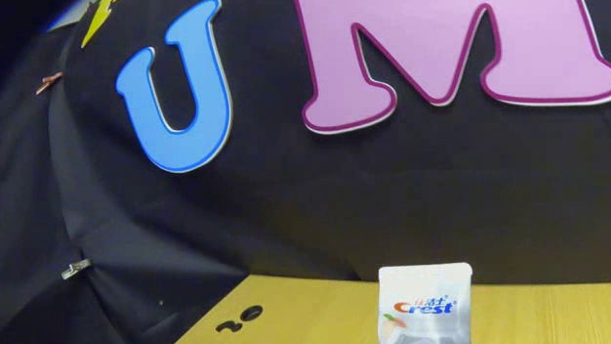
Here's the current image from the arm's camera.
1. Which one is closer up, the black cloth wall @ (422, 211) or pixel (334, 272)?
That would be the black cloth wall @ (422, 211).
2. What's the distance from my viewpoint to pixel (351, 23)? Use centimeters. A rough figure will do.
That's 33 centimeters.
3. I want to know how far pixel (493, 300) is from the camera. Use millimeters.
The camera is 379 millimeters from pixel (493, 300).
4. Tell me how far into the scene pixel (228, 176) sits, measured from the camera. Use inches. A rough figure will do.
Approximately 21 inches.
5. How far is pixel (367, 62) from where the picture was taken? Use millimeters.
I'd estimate 336 millimeters.
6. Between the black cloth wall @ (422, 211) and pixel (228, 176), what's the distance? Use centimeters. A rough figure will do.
They're about 32 centimeters apart.
